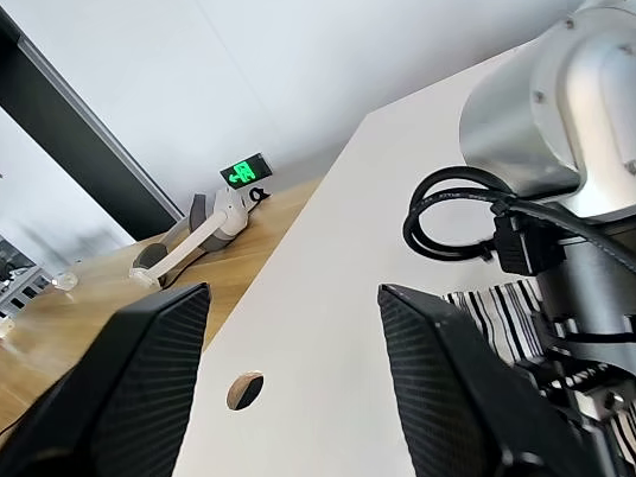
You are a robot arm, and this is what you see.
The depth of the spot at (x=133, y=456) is 58 millimetres.
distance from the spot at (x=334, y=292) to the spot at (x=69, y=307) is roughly 978 millimetres
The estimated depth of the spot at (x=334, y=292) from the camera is 418 millimetres.
